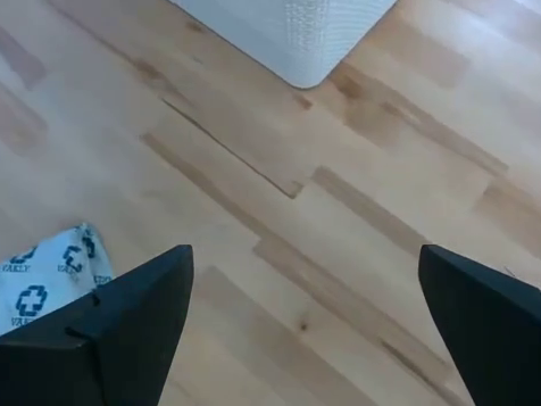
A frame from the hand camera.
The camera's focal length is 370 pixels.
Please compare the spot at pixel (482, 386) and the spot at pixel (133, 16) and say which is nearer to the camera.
the spot at pixel (482, 386)
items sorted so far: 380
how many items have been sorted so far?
380 items
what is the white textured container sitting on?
it's sitting on the wooden surface.
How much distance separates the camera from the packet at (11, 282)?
about 28.5 cm
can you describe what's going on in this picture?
it's a view looking down at a light wood surface with planks in different shades and a few dark knots and streaks. a pale packet with dark recycling symbols lies at the left, and part of a white container with a textured side shows at the top. two dark gripper fingers reach in from the lower corners.
